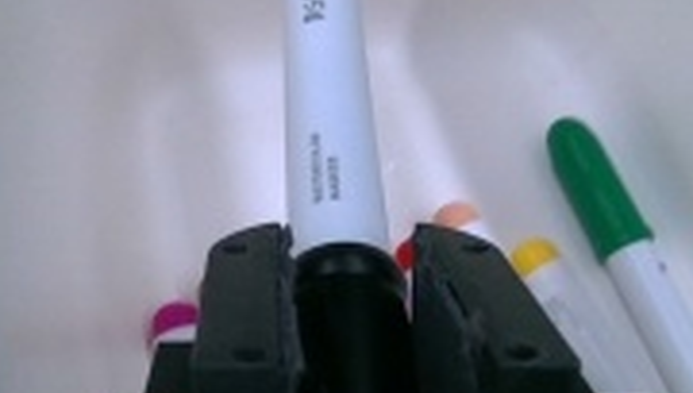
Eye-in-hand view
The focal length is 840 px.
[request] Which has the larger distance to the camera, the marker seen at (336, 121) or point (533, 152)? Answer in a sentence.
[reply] In this photo, of the marker seen at (336, 121) and point (533, 152), the more distant one is point (533, 152).
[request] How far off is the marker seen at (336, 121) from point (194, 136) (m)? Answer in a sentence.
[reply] distance from point (194, 136) to the marker seen at (336, 121) is roughly 0.148 m
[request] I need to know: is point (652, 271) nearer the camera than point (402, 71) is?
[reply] Yes
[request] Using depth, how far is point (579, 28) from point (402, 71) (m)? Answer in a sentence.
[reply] The distance separating point (579, 28) and point (402, 71) is roughly 0.057 m.
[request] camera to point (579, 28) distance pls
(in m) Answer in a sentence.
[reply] Relative to the camera, point (579, 28) sits at a depth of 0.276 m.
